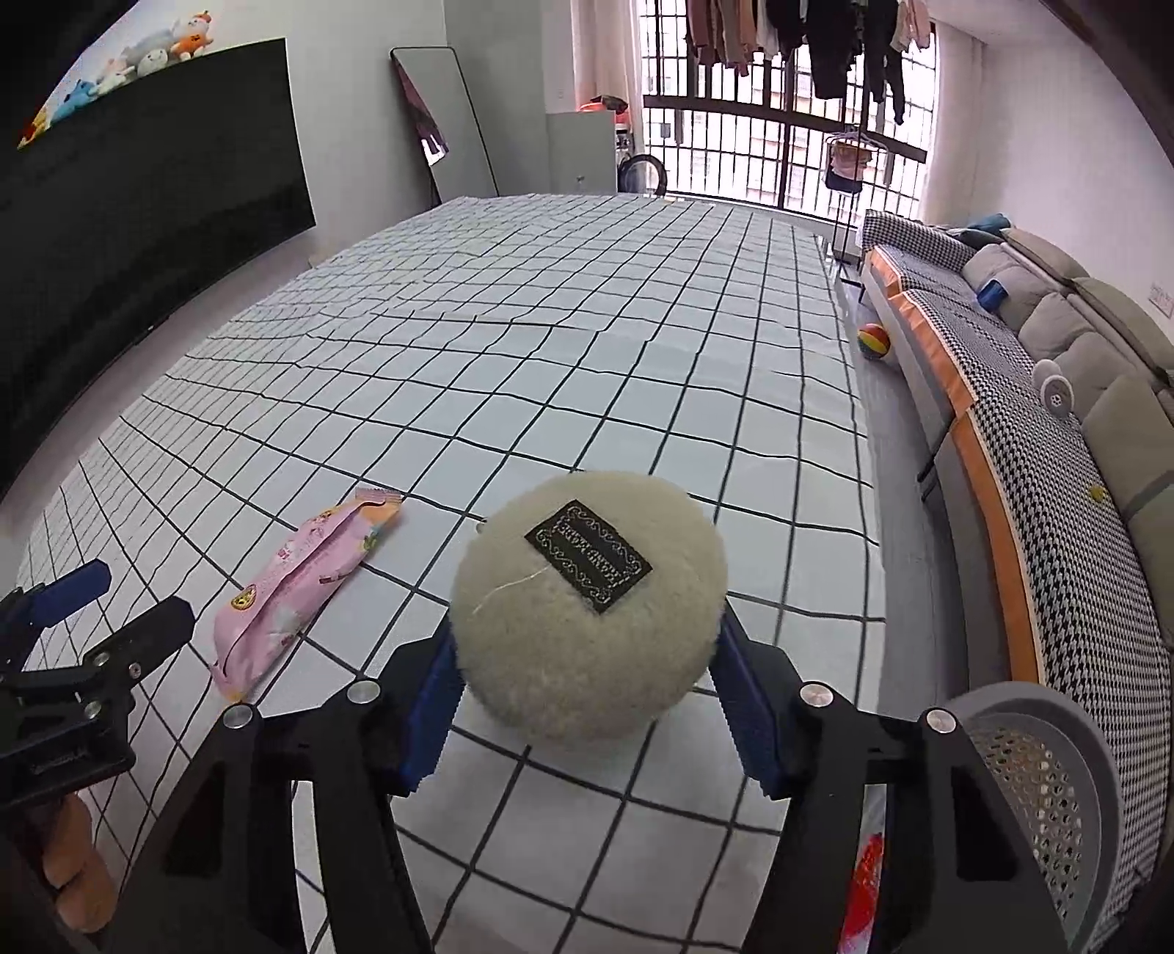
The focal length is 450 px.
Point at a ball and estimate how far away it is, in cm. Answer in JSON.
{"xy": [577, 643], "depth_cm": 8.7}
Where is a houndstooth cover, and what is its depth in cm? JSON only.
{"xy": [927, 243], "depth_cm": 163.6}
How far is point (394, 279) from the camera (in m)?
0.481
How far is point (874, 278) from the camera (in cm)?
177.3
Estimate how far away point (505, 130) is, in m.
1.616
